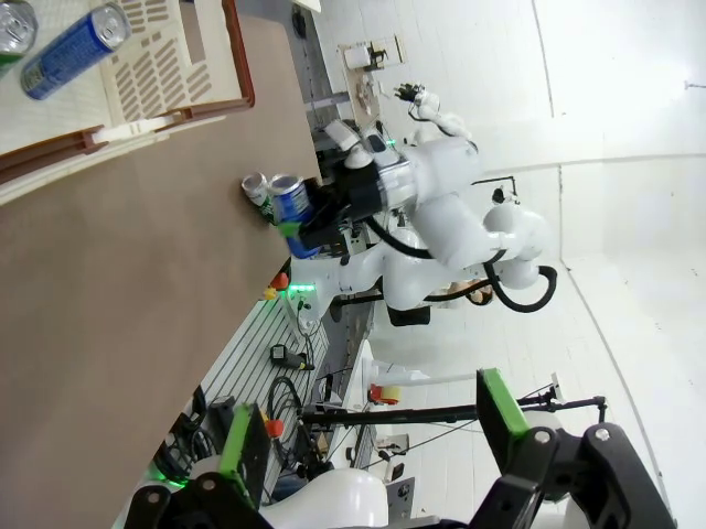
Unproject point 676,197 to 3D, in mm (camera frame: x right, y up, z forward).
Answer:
(3167, 720, 2850)

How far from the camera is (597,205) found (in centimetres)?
325.0

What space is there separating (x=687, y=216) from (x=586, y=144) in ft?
4.432

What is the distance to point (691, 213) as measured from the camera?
2.837 metres

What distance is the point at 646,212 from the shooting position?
306.6 cm

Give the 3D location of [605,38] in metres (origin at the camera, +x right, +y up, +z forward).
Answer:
(2.189, 1.990, 2.453)

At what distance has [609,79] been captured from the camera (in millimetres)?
2643

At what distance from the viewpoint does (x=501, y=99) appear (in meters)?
3.098

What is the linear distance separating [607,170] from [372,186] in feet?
11.609

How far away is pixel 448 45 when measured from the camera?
2984mm

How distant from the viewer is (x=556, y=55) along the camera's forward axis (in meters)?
2.714

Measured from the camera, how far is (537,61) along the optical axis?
2.800 m

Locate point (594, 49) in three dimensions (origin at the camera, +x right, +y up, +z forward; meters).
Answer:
(2.100, 1.901, 2.549)

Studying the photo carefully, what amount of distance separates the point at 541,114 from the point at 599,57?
0.784 meters

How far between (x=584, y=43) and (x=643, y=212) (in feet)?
5.534

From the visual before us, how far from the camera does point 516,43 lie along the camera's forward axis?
2.782m

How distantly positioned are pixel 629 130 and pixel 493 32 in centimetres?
149.3
